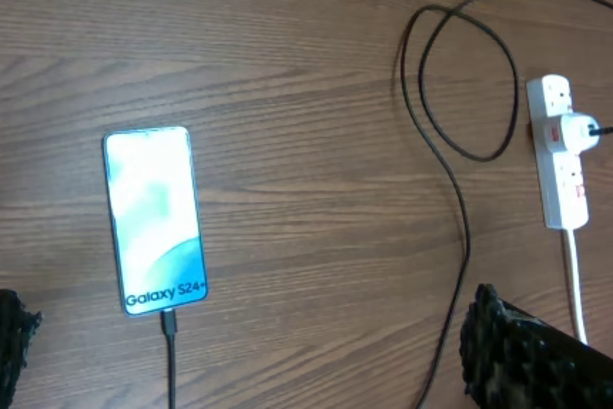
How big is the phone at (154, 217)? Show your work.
Real span ≈ 15.6 cm
Edge pixels: (144, 130), (166, 306)
Span in pixels = √((166 − 144)² + (306 − 130)²) = 177 px
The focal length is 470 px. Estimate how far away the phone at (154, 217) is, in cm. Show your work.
Distance from the camera = focal length × real span ÷ span in pixels = 470 × 15.6 ÷ 177 = 41.4 cm
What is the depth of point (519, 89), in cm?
63.0
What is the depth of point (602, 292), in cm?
66.3
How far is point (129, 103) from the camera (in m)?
0.415
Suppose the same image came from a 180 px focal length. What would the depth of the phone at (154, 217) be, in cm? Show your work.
Distance from the camera = focal length × real span ÷ span in pixels = 180 × 15.6 ÷ 177 = 15.9 cm
